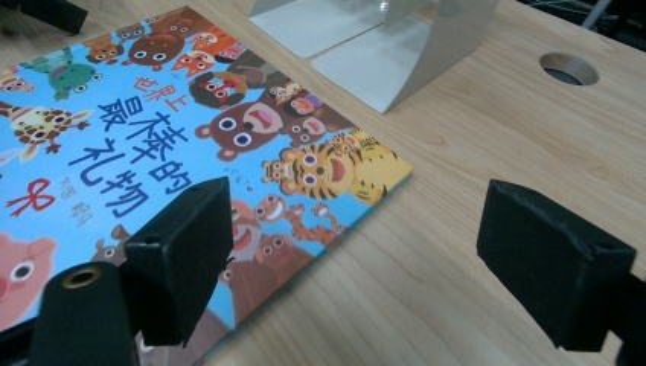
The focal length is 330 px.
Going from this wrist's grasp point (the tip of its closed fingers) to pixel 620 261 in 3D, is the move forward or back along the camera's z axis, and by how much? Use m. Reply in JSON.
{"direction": "back", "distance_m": 0.052}

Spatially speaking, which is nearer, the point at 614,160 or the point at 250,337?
the point at 250,337

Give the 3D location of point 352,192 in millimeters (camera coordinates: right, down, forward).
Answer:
(18, 6, 197)

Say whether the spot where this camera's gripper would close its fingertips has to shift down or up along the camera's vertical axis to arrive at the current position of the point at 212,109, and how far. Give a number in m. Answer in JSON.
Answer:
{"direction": "up", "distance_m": 0.058}

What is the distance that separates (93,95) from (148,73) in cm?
4.1

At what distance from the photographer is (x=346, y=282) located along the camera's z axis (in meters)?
0.173

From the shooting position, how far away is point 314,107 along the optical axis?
24.1 centimetres

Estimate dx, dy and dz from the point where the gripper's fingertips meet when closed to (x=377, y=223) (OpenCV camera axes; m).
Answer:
(0.023, 0.017, 0.082)

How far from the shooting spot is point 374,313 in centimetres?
16.4

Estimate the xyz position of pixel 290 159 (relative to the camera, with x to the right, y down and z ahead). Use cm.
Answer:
(-2.0, -1.5, 20.9)

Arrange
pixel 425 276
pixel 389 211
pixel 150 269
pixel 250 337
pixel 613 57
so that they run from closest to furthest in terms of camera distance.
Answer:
pixel 150 269 < pixel 250 337 < pixel 425 276 < pixel 389 211 < pixel 613 57

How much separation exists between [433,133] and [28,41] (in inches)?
13.63

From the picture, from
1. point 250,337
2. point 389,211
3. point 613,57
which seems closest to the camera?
point 250,337

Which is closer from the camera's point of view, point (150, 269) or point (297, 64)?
point (150, 269)

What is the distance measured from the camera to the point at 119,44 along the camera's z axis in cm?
27.4

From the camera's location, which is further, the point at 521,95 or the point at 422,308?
the point at 521,95

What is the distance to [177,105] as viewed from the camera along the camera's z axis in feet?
0.767

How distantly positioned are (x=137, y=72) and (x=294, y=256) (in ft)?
0.645

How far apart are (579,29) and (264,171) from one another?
36.0cm

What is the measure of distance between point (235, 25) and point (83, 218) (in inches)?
8.68

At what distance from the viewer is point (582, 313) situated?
0.211ft

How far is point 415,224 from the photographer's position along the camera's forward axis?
19.5 cm

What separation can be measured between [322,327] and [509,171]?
0.524 feet

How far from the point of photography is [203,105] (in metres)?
0.235

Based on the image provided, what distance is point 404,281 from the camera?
175mm

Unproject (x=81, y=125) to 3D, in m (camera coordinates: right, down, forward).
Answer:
(-0.161, -0.038, 0.219)

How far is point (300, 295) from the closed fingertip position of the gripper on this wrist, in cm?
7.8
